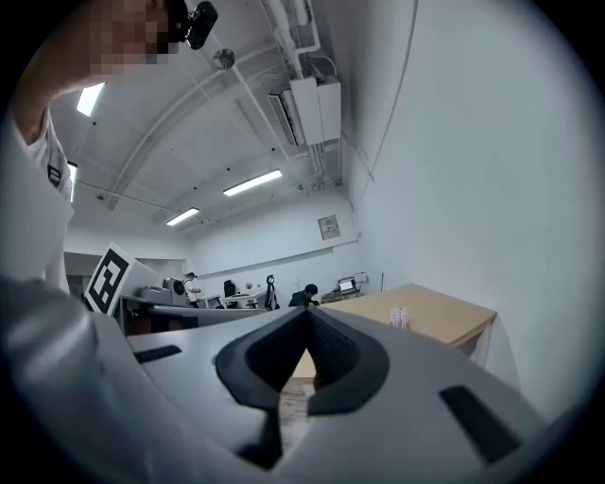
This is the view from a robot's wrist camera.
Looking at the spot at 177,236 and the card holder near 398,318, the one further back is the spot at 177,236.
Seen from the camera, of the spot at 332,196 and the spot at 220,234 the further one is the spot at 220,234.
In this image, the depth of the spot at 210,249 is roughly 4.14 m.
From the lens, the spot at 380,129 is about 1.00 m away.
The spot at 238,198 appears at a camera distance of 3.48 m.
Between the card holder near 398,318 and the spot at 210,249, the distance is 5.04 m.
The straight-line distance between the spot at 177,236 and the spot at 238,198 is 2.85 m.
The spot at 302,279 has a depth from the camera of 3.50 m.
